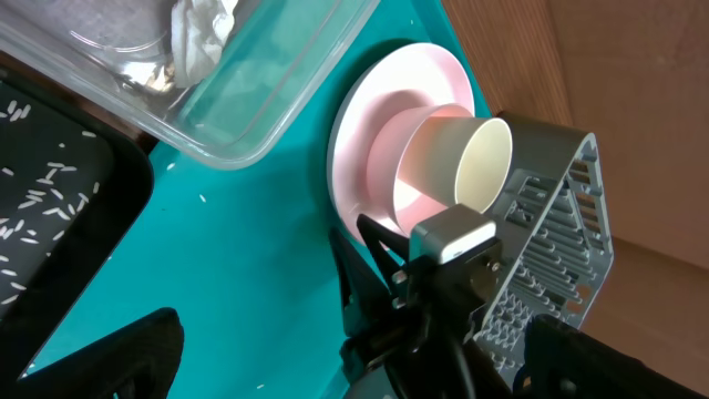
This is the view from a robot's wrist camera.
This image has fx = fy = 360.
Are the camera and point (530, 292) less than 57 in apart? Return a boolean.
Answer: True
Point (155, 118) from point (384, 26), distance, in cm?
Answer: 22.2 cm.
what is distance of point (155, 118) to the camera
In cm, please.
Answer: 11.6 cm.
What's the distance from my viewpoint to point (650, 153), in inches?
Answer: 28.1 in.
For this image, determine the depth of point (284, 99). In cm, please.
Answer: 14.5 cm.
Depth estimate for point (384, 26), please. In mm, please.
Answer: 286 mm.
